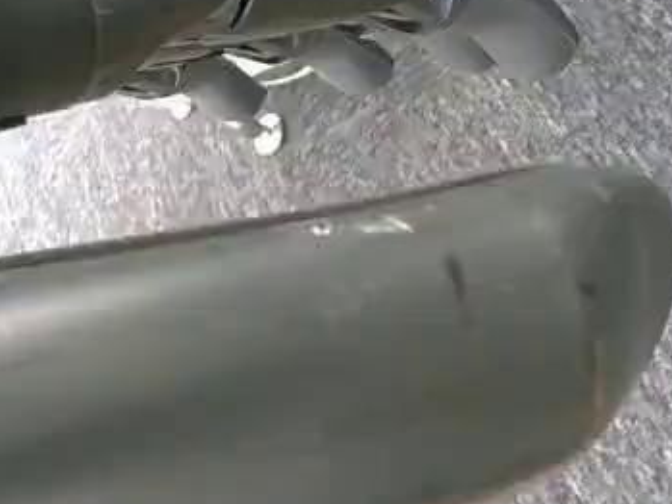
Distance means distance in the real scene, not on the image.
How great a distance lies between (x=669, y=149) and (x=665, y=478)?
0.824 feet

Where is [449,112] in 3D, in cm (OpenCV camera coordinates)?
(10.9, -13.4, 78.8)

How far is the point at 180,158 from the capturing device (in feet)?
3.509

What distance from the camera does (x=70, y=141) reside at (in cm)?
126.0

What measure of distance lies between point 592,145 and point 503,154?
0.280ft

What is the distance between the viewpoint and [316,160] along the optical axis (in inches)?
35.69

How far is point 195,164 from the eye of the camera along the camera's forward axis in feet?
3.438

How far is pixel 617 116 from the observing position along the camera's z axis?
0.669 meters

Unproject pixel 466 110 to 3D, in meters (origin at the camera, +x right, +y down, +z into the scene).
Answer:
(0.123, -0.134, 0.776)

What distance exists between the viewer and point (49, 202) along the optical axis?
1.276m

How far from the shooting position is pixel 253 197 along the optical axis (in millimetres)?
969

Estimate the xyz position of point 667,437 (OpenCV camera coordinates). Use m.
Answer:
(0.247, 0.139, 0.606)

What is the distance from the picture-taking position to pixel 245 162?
0.984m

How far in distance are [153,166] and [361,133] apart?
36.0cm

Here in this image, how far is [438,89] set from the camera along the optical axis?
0.802m
